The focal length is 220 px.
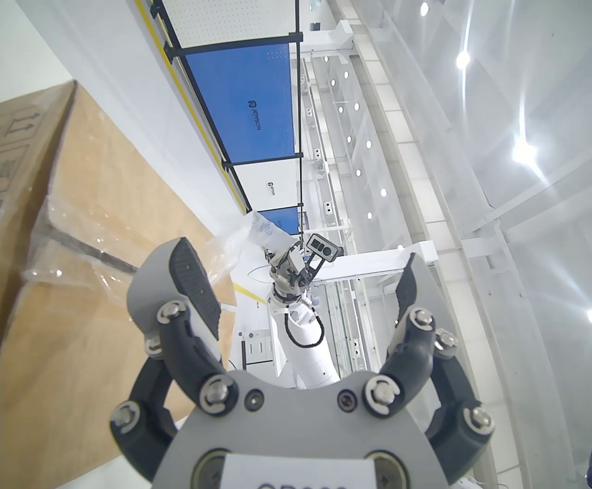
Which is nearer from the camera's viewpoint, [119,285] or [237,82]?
[119,285]

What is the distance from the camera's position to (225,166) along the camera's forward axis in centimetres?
322.6

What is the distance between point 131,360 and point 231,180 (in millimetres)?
3748

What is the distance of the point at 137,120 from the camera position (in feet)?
4.497

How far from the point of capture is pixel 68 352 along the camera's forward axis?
11.1 cm

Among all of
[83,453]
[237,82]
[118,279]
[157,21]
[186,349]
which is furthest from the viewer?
[237,82]

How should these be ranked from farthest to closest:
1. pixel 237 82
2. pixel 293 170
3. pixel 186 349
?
pixel 293 170 → pixel 237 82 → pixel 186 349

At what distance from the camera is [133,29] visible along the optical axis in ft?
4.413

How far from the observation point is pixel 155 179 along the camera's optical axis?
21.5 cm

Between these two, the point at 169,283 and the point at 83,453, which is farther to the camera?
the point at 83,453

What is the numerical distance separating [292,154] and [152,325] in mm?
3475

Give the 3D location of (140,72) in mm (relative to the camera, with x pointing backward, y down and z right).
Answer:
(-1420, -1181, -1113)

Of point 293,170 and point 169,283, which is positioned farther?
point 293,170

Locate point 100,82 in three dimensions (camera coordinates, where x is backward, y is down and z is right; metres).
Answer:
(-1.067, -0.854, -1.063)

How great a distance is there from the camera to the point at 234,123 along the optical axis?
2638 millimetres

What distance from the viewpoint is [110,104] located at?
1.139m

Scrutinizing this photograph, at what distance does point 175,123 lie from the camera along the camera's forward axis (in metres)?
1.886

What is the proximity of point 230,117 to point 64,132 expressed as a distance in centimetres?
290.2

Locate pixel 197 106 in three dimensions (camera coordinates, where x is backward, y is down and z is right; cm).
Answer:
(-240.7, -154.5, -117.6)

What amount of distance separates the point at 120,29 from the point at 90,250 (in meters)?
1.978

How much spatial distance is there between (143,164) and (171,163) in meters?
1.931

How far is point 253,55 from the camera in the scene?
1.969 meters

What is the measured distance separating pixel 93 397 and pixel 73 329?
4.4cm
